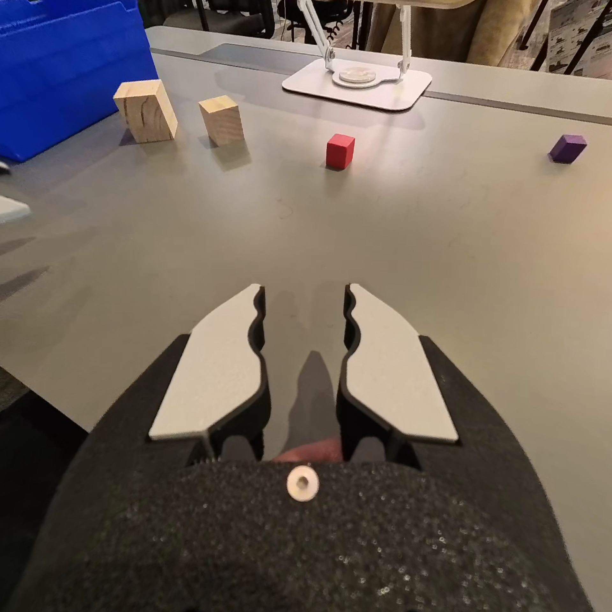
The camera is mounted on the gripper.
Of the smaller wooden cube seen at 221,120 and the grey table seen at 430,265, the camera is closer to the grey table.
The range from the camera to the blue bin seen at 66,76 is 13.0 inches.
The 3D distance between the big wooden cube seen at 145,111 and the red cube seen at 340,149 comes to 9.9 inches.
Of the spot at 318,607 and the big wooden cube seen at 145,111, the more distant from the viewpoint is the big wooden cube seen at 145,111.
